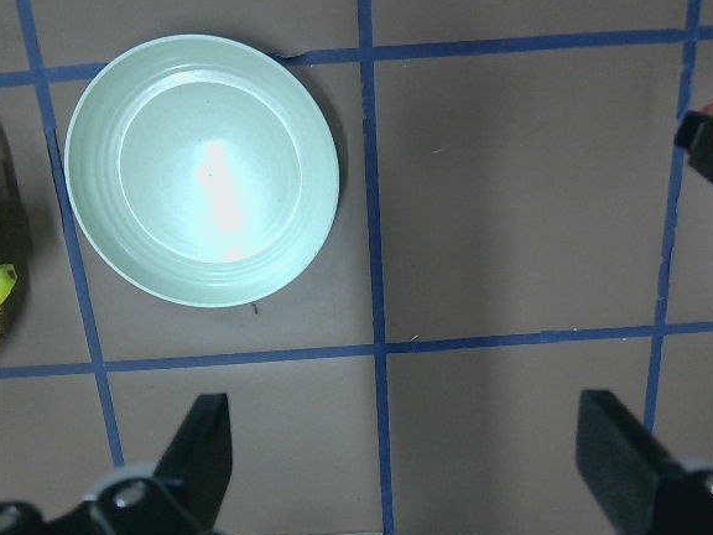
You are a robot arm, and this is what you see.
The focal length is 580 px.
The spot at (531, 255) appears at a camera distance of 47.0 centimetres.
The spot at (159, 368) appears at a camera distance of 49.3 centimetres.
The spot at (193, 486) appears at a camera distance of 11.5 centimetres.
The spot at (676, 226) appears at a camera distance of 46.5 centimetres.
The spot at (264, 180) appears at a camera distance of 43.9 centimetres.
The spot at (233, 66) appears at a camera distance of 40.6 centimetres.
